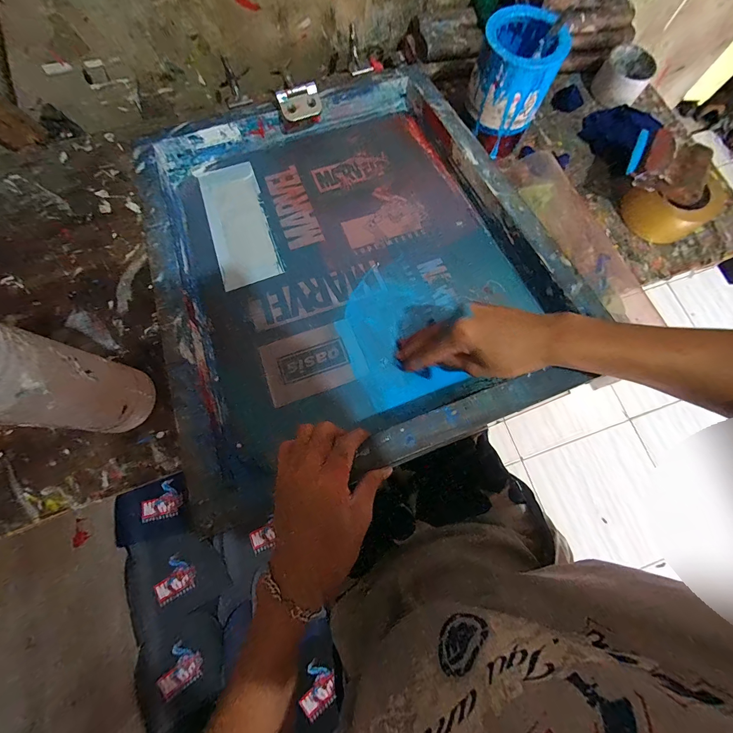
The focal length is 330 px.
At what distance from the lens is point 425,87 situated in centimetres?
50.4

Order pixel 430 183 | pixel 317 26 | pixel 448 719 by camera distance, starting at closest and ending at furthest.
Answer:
pixel 448 719 < pixel 430 183 < pixel 317 26

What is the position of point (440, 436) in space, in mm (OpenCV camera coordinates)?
(70, 65, 308)

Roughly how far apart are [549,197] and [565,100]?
0.234 m

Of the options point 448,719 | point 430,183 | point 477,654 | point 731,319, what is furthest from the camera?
point 731,319

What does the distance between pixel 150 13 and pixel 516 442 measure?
4.128 feet

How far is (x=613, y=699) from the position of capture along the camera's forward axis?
18.8cm

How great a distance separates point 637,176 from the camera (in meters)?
0.460

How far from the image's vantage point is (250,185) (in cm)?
49.0

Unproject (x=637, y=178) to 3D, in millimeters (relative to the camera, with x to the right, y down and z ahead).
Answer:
(386, -267, 461)

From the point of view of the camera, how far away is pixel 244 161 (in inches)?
20.08

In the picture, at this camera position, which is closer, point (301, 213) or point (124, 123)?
point (301, 213)

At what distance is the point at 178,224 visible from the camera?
44.9 cm

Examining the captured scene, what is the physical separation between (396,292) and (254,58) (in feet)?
1.595

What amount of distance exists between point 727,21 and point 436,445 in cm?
133.7

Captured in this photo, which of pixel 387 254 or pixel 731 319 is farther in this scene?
pixel 731 319

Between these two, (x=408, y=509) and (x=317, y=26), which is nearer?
(x=408, y=509)

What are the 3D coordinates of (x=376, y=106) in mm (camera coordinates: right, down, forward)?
(17, -423, 531)

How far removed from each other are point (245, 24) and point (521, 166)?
0.480 metres

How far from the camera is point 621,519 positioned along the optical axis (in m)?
1.020

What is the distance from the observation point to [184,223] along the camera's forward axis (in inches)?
18.23

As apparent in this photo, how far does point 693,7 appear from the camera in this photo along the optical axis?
28.51 inches

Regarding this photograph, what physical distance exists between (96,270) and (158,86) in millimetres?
332
